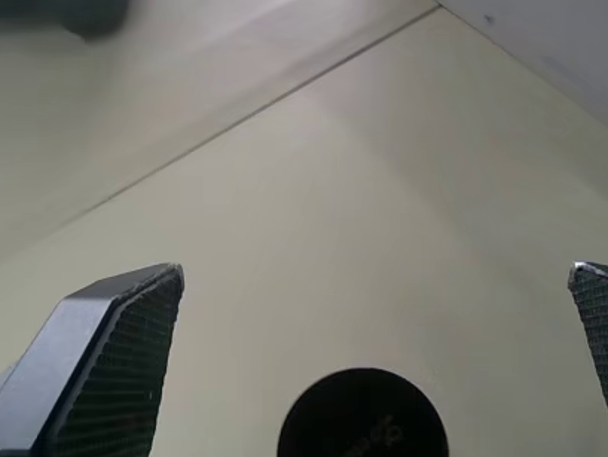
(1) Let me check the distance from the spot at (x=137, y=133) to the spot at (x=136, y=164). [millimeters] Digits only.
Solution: 19
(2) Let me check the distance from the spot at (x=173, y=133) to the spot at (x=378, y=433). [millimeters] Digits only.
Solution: 177
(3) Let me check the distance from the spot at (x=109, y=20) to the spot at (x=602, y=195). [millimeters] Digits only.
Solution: 264
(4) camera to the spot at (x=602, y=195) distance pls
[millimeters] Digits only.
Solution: 231
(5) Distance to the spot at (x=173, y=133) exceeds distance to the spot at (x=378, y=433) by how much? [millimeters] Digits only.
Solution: 120
